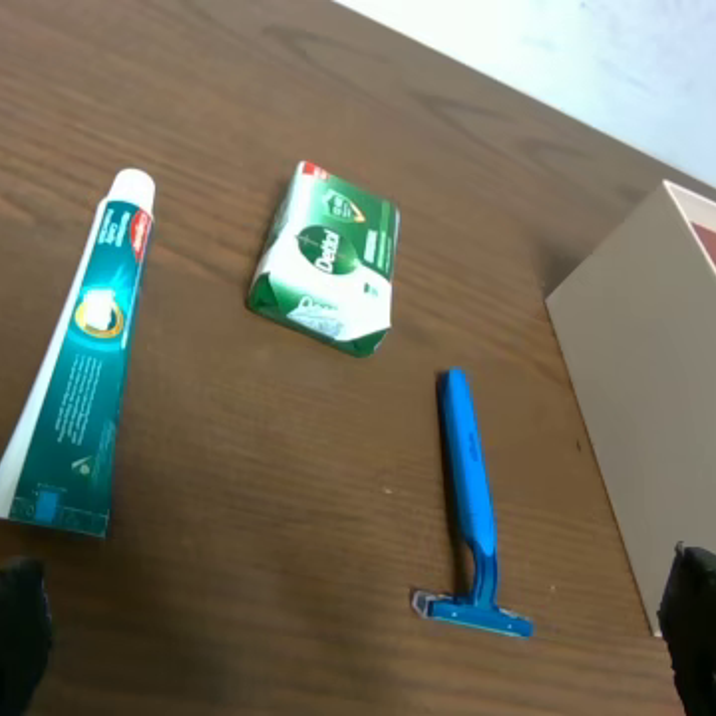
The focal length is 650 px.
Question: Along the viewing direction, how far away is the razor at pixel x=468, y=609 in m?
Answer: Looks like 0.216m.

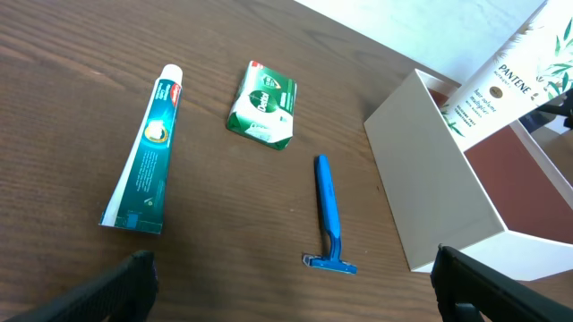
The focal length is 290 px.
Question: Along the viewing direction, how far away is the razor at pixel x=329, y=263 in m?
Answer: Looks like 0.217m.

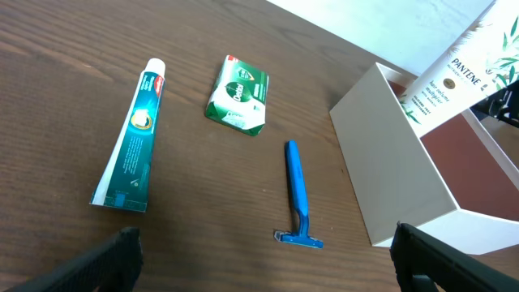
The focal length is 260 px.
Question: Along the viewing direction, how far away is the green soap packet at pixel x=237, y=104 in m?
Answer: Looks like 0.255m.

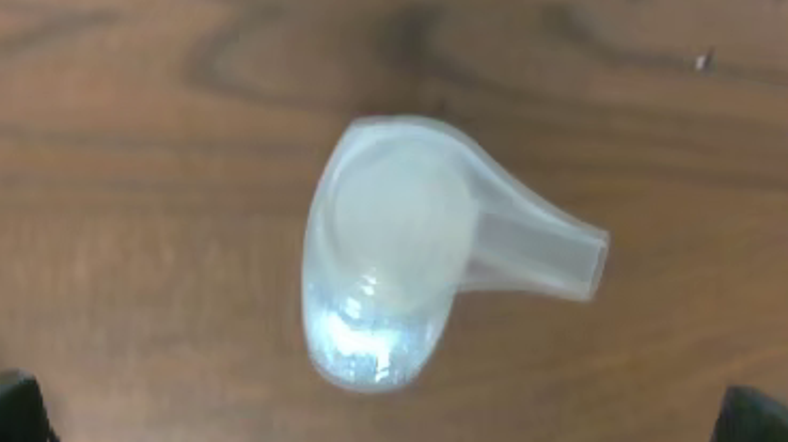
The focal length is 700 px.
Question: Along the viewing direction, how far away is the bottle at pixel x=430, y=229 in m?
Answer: Looks like 0.136m.

